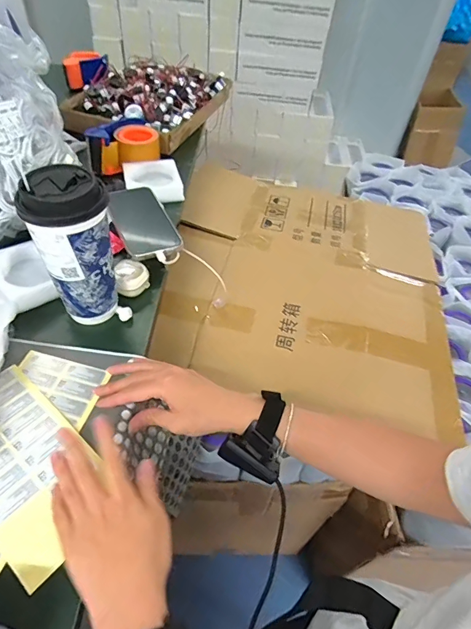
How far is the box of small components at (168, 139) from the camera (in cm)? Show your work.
Edge pixels: (59, 110), (229, 93)
Physical size ≈ 39.2 cm
Apparent size = sqrt((229 - 59)^2 + (110 - 93)^2) = 171 px
Focal length ≈ 390 px
Depth = focal length * physical size / apparent size = 390 * 39.2 / 171 = 89.4 cm
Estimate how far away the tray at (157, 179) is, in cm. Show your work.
Edge pixels: (124, 181), (182, 181)
Physical size ≈ 10.6 cm
Apparent size = 182 - 124 = 58 px
Depth = focal length * physical size / apparent size = 390 * 10.6 / 58 = 71.3 cm
